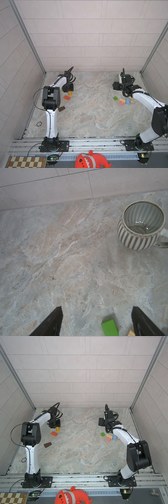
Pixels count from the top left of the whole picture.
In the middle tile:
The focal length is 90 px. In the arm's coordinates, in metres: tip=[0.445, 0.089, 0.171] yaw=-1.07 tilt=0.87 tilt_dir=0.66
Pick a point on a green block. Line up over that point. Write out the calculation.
Green block: pixel (109, 328)
Where the gripper would land: (106, 304)
Offset right in the image ≈ 0.006 m
Offset up in the image ≈ -0.042 m
Image right, in the arm's axes = (cos(yaw), sin(yaw)) = (cos(-1.07), sin(-1.07)) = (0.480, -0.877)
Image up, in the arm's axes = (-sin(yaw), cos(yaw)) = (0.877, 0.480)
Move = offset right × image right + offset up × image up = 0.006 × (0.480, -0.877) + (-0.042) × (0.877, 0.480) = (-0.034, -0.025) m
Goal = tip + move = (0.445, 0.089) + (-0.034, -0.025) = (0.411, 0.064) m
Distance to move = √((-0.034)² + (-0.025)²) = 0.042 m
Lined up to begin with (within 0.02 m)? 0.042 ≥ 0.02, so no
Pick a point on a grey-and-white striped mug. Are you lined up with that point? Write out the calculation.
Grey-and-white striped mug: pixel (139, 237)
Where the gripper would land: (106, 304)
Offset right in the image ≈ 0.082 m
Offset up in the image ≈ 0.122 m
Image right, in the arm's axes = (cos(yaw), sin(yaw)) = (cos(-1.07), sin(-1.07)) = (0.480, -0.877)
Image up, in the arm's axes = (-sin(yaw), cos(yaw)) = (0.877, 0.480)
Move = offset right × image right + offset up × image up = 0.082 × (0.480, -0.877) + 0.122 × (0.877, 0.480) = (0.146, -0.013) m
Goal = tip + move = (0.445, 0.089) + (0.146, -0.013) = (0.591, 0.076) m
Distance to move = √(0.146² + (-0.013)²) = 0.147 m
Lined up (within 0.02 m)? 0.147 ≥ 0.02, so no
